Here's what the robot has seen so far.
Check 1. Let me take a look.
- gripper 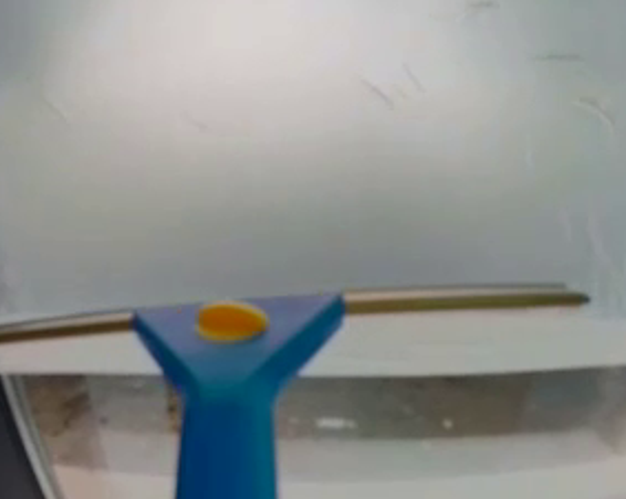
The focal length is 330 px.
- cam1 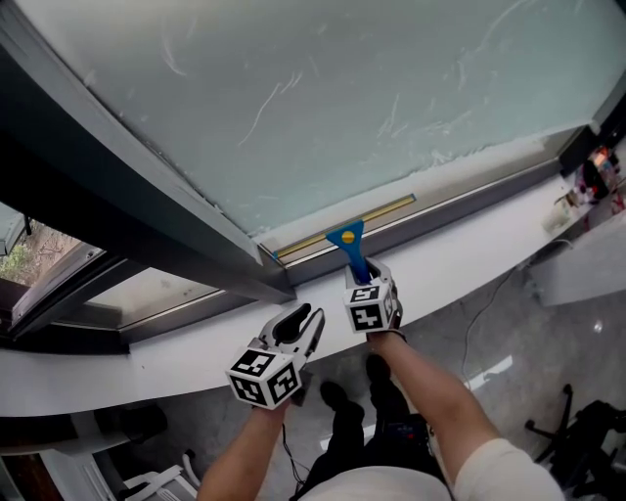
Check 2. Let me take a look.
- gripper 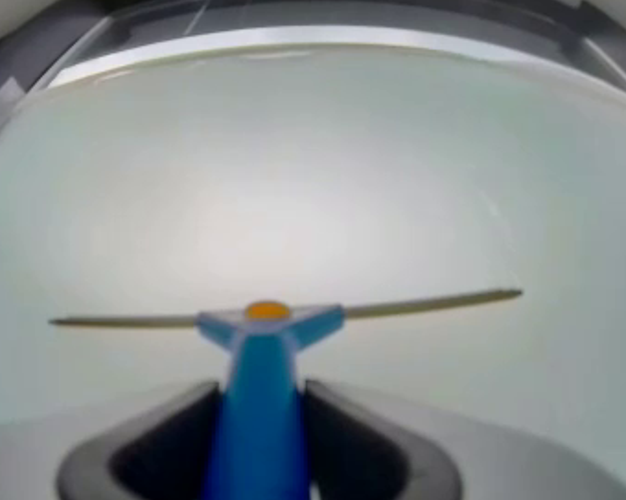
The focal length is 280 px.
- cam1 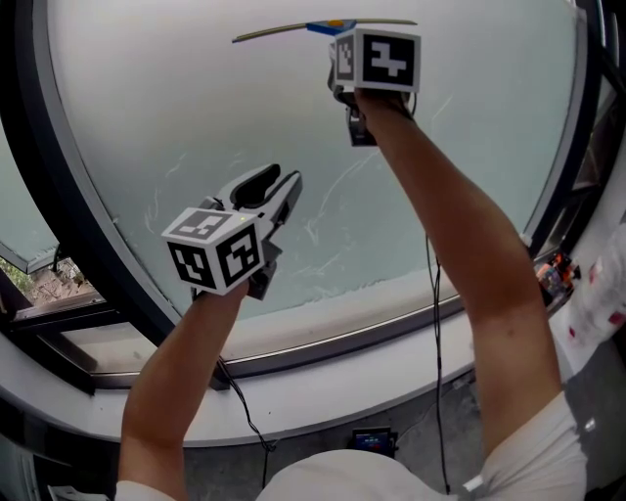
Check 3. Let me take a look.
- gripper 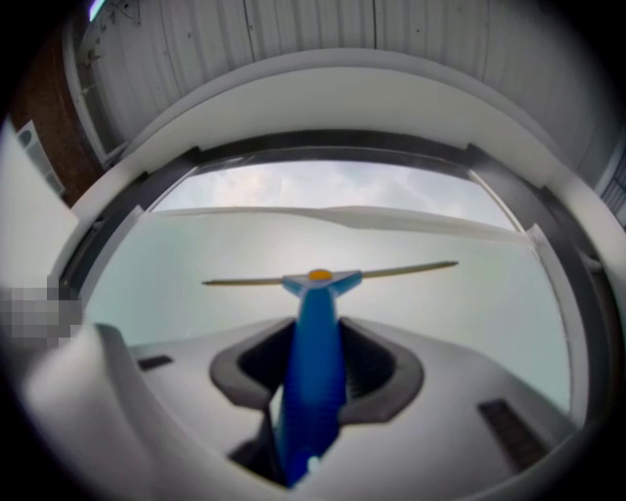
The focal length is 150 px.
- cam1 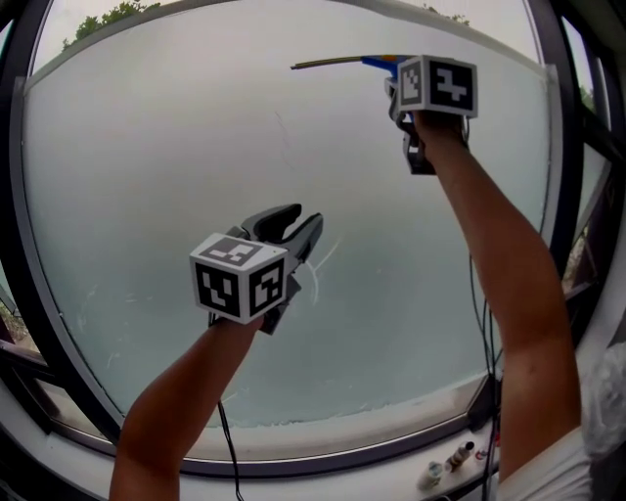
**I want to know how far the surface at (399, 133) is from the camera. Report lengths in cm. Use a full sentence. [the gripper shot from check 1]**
Looking through the camera, the surface at (399, 133) is about 21.6 centimeters away.

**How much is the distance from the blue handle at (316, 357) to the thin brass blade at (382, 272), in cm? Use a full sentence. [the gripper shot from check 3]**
Going straight from the blue handle at (316, 357) to the thin brass blade at (382, 272) covers 15.0 centimeters.

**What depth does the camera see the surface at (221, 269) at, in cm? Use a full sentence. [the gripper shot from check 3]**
The surface at (221, 269) has a depth from the camera of 23.8 centimeters.

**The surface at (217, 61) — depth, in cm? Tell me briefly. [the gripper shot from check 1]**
The surface at (217, 61) sits 19.6 centimeters from the camera.

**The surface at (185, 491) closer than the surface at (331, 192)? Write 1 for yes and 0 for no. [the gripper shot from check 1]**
1

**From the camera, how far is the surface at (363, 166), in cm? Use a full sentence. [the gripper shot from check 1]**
The surface at (363, 166) has a depth from the camera of 21.6 centimeters.

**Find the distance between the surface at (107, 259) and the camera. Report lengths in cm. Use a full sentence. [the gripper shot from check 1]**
The surface at (107, 259) has a depth from the camera of 19.8 centimeters.

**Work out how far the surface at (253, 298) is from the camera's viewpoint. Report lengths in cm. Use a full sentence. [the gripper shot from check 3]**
From where the picture was taken, the surface at (253, 298) is about 20.1 centimeters away.

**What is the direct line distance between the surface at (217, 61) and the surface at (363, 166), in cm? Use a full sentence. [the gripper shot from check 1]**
The actual distance between the surface at (217, 61) and the surface at (363, 166) is close to 10.7 centimeters.

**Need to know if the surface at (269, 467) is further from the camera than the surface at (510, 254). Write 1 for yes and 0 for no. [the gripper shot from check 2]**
0

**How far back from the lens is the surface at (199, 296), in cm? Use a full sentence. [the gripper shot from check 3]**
From the lens, the surface at (199, 296) is about 20.6 centimeters away.

